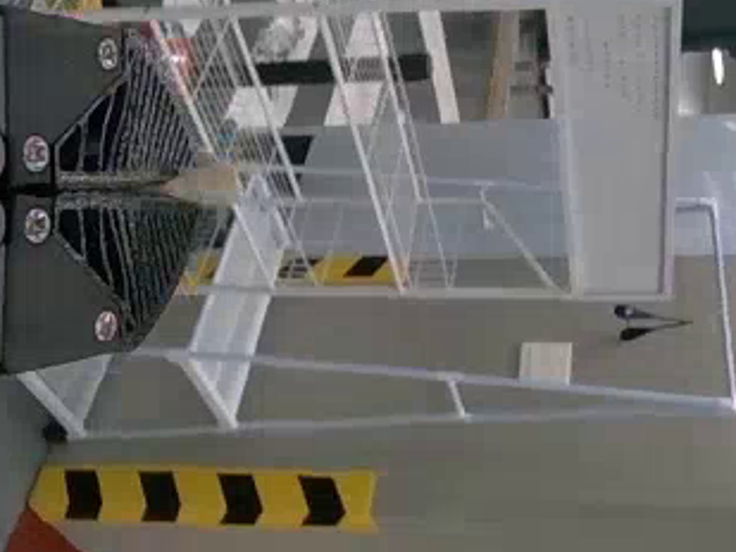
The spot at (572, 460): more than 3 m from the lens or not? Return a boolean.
false

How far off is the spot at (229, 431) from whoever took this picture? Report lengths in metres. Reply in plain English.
Measured from the camera, the spot at (229, 431) is 2.244 m away.

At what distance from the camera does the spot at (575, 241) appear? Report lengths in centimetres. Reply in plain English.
In this image, the depth of the spot at (575, 241) is roughly 169.3 cm.

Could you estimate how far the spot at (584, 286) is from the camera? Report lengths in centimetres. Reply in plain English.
Looking through the camera, the spot at (584, 286) is about 178.8 cm away.

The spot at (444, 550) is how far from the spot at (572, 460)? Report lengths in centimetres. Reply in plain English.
distance from the spot at (572, 460) to the spot at (444, 550) is roughly 38.6 cm

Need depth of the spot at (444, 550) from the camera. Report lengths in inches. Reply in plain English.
The z-distance from the camera to the spot at (444, 550) is 86.7 in.

